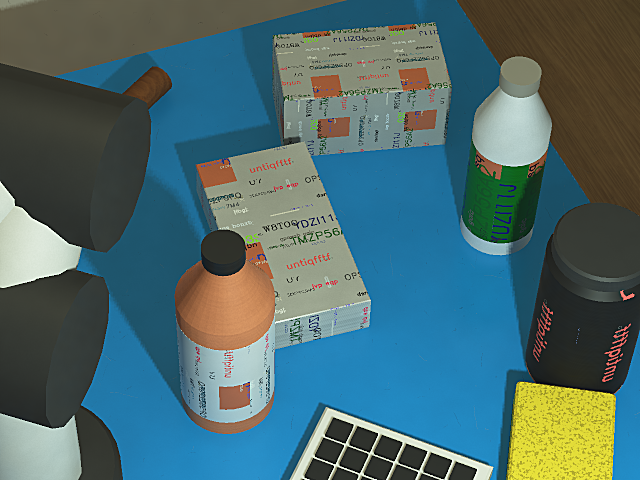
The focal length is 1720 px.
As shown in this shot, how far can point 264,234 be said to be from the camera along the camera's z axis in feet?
4.39

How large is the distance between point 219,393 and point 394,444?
0.433 ft

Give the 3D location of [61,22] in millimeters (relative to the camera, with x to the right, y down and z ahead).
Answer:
(-264, -222, 1754)

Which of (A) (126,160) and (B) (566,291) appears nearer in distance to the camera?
(A) (126,160)

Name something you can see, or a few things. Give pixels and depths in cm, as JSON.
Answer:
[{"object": "box", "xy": [288, 239], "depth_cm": 133.5}, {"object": "bottle", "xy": [226, 337], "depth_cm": 116.9}]

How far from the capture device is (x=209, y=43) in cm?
152.2

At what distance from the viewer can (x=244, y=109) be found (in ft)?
4.83

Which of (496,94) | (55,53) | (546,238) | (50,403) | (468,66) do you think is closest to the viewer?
(50,403)

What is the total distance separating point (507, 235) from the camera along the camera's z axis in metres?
1.36

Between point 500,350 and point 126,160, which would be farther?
point 500,350

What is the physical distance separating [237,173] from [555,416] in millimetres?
327

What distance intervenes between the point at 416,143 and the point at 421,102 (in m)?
0.05

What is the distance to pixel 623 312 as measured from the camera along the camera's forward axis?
119.5 cm

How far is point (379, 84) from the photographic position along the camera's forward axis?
54.97 inches

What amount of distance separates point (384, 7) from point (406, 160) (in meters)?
0.19

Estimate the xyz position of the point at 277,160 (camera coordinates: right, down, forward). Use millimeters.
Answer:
(-34, -64, 1388)

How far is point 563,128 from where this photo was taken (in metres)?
2.66

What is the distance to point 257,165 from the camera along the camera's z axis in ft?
4.54
